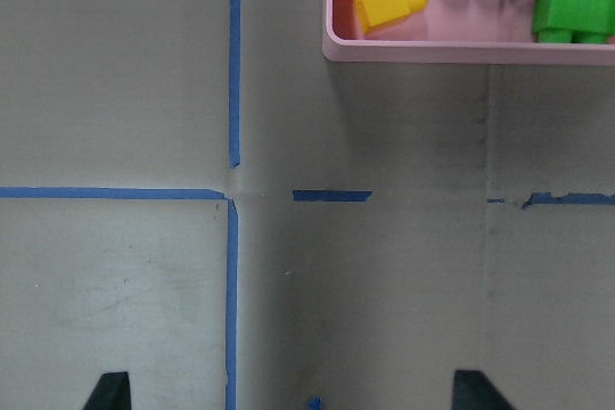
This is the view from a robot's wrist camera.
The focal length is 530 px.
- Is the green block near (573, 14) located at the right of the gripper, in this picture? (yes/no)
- Yes
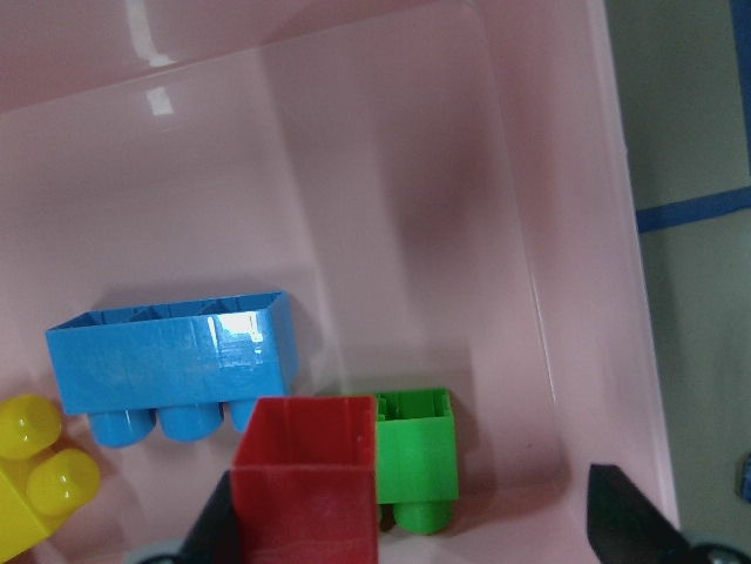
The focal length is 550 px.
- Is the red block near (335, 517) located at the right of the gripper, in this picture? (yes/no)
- No
